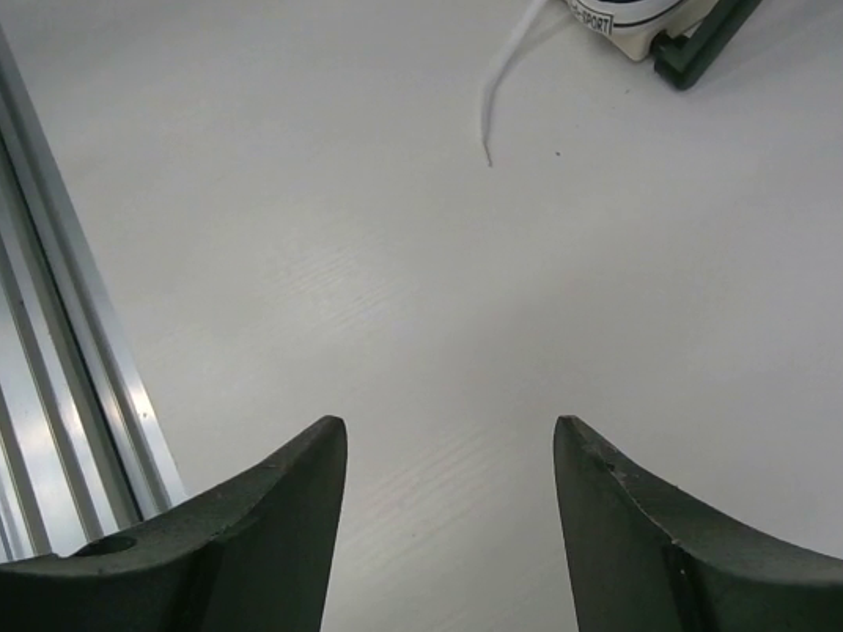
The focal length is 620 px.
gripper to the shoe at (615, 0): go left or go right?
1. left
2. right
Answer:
2.
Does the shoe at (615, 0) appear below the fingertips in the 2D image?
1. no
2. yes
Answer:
1.
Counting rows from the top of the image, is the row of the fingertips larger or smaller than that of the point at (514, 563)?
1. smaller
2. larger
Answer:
1.
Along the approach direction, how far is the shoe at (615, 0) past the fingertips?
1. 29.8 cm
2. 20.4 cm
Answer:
1.
